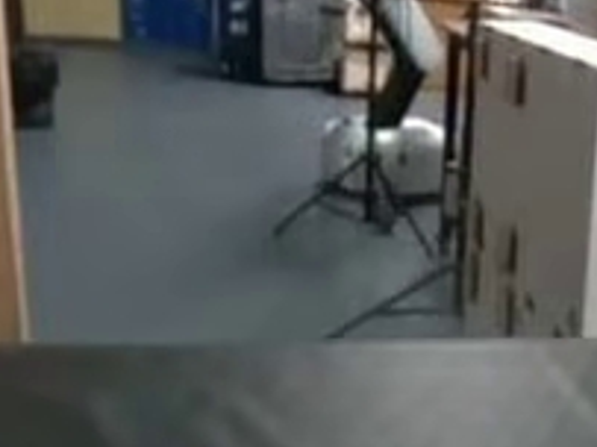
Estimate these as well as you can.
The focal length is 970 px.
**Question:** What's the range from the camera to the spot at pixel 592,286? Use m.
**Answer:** Roughly 1.338 m from the viewpoint.

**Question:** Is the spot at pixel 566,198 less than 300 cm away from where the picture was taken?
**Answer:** yes

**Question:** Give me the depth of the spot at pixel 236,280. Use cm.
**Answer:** Close to 307.5 cm.

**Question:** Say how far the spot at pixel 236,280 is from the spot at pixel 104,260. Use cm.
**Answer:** Somewhere around 47.3 cm.

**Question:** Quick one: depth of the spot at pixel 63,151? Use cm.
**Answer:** Around 462.8 cm.

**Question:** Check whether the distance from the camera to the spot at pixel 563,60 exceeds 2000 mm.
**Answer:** no

